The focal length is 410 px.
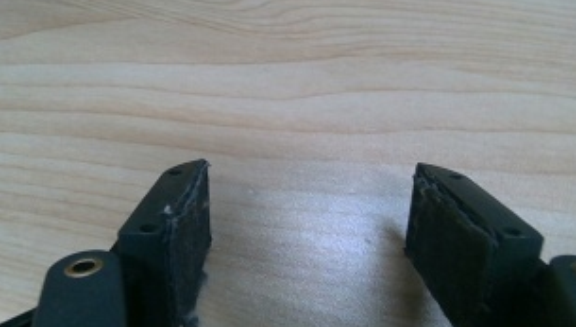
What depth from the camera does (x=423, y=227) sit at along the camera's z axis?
8.7cm

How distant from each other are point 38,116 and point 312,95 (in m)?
0.087

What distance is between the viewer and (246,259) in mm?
107

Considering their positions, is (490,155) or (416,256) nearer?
(416,256)

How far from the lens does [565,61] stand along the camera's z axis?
0.152 metres

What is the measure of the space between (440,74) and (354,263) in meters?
0.077

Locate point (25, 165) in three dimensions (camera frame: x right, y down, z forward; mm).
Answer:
(-76, 1, 117)

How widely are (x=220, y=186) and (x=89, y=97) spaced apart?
5.4 centimetres

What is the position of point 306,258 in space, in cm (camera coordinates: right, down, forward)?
(0.5, 2.5, 10.8)

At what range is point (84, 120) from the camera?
0.415 ft

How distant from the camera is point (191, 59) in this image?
0.142 meters

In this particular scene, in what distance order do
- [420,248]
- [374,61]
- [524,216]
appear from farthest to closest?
[374,61] > [524,216] > [420,248]

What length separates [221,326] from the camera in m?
0.098

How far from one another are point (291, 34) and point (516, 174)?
0.088 meters

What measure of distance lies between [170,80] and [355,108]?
2.44 inches

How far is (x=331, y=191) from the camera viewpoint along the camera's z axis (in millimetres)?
119

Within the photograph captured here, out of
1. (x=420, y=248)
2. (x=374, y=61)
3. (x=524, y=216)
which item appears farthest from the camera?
(x=374, y=61)

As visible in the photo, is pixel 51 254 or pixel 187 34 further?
pixel 187 34

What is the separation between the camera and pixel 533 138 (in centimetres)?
13.4

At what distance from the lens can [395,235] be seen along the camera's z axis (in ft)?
0.373

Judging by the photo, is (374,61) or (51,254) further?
(374,61)

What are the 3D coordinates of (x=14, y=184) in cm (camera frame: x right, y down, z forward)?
(-7.8, 0.6, 11.4)
